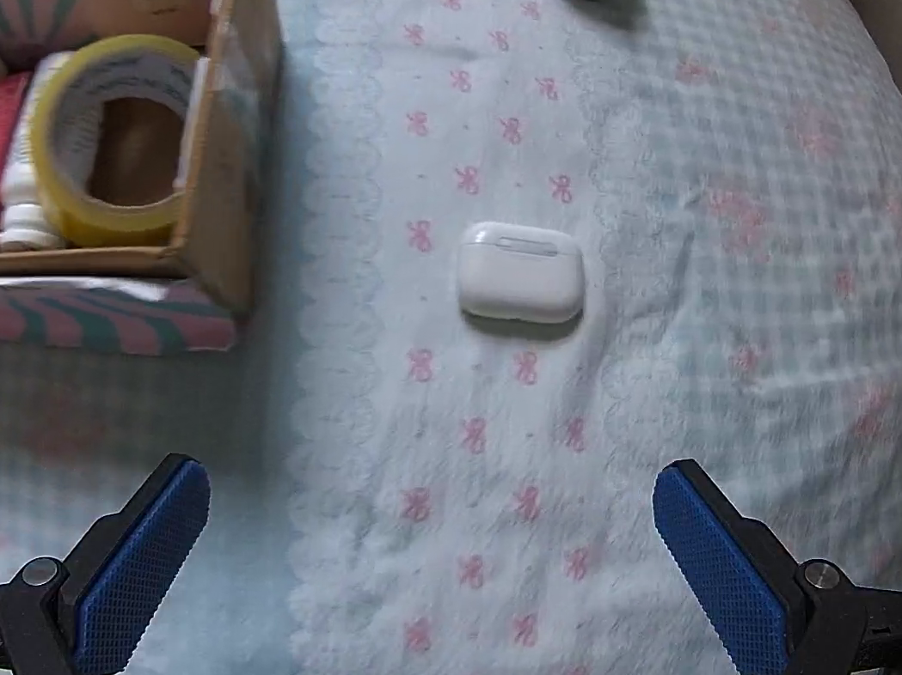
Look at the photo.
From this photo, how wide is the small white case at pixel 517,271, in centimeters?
approximately 5.8 centimeters
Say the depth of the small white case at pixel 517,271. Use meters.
approximately 0.232 meters
